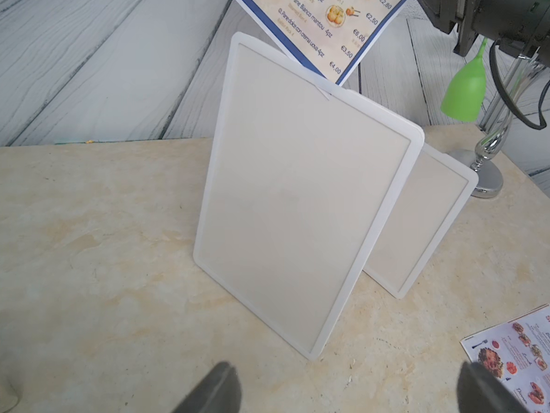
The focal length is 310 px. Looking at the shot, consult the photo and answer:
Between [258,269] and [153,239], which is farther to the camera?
[153,239]

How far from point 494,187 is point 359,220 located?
51.9 cm

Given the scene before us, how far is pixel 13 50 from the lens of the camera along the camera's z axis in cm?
52.2

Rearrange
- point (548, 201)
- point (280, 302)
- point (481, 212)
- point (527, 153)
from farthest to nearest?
point (527, 153)
point (548, 201)
point (481, 212)
point (280, 302)

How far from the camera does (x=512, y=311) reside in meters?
0.45

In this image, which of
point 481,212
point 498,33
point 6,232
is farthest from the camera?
point 481,212

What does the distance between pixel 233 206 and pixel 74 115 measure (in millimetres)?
370

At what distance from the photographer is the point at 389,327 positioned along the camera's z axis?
16.85 inches

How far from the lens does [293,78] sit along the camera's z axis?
0.29 metres

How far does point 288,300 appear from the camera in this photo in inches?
15.01

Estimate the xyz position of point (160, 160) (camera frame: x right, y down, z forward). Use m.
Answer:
(-0.189, -0.075, 0.588)

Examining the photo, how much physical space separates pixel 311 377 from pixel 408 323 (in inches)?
6.26

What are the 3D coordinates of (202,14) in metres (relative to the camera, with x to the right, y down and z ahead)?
(-0.112, -0.298, 0.541)

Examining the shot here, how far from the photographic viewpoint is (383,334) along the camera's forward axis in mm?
422

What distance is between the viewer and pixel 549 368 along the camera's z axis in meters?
0.39

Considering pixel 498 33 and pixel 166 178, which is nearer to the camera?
pixel 498 33

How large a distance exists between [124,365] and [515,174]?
86.0 cm

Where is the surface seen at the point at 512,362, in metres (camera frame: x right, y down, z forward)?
(0.345, 0.213, 0.398)

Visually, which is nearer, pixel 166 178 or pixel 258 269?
pixel 258 269

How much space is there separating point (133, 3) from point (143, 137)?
0.21 m

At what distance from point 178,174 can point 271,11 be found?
0.34 meters

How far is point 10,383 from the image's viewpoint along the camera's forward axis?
376 millimetres

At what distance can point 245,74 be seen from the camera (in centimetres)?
32.7
